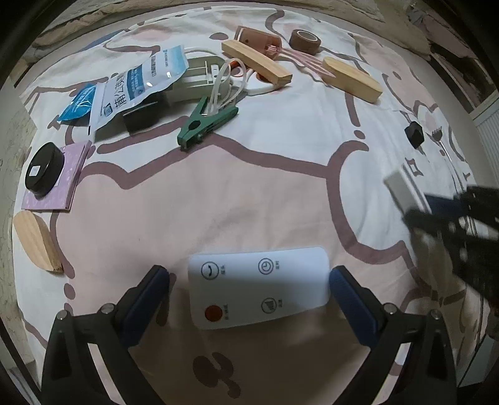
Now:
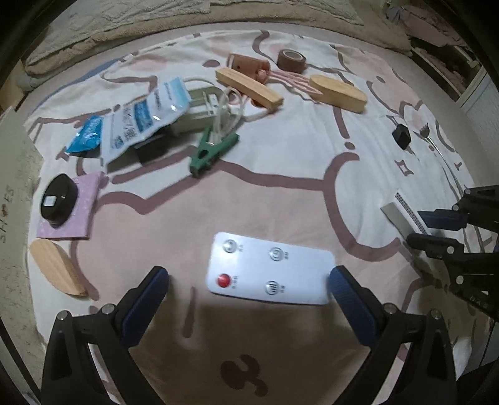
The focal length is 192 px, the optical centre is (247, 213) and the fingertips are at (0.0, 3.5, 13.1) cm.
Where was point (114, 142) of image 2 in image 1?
[103, 109]
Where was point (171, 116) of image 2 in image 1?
[165, 83]
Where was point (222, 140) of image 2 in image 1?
[219, 111]
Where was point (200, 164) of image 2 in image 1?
[189, 135]
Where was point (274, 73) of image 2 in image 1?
[285, 50]
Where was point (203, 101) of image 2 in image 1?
[203, 70]
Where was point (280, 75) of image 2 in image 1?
[291, 53]
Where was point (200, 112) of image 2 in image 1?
[198, 81]
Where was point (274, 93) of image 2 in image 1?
[283, 69]
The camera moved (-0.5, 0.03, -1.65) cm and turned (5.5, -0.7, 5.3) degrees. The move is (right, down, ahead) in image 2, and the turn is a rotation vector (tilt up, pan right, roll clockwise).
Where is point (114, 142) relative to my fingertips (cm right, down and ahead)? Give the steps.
Match in image 1: (103, 109)
Lens distortion: too large to triangulate
Depth: about 13.4 cm
Right of the camera: about -12.1 cm
Down from the camera: about -6.5 cm
From the fingertips = (right, down, depth) - fingertips = (-12.1, -6.5, 13.4) - (0.0, 3.5, 13.1) = (-12.1, -10.0, 0.3) cm
Between the fingers? no
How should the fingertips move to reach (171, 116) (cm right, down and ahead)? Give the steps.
Match in image 1: (165, 83)
Lens distortion: too large to triangulate
Depth: about 13.0 cm
Right of the camera: about -6.0 cm
Down from the camera: about -7.7 cm
From the fingertips = (right, down, depth) - fingertips = (-6.0, -7.7, 13.0) - (0.0, 3.5, 13.1) = (-6.0, -11.2, -0.1) cm
Between the fingers? no
